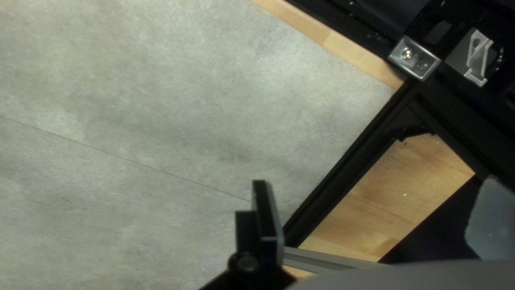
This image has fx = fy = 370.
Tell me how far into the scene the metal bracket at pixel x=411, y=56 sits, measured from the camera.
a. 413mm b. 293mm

b. 293mm

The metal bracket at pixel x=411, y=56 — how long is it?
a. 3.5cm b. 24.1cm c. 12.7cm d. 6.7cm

a. 3.5cm

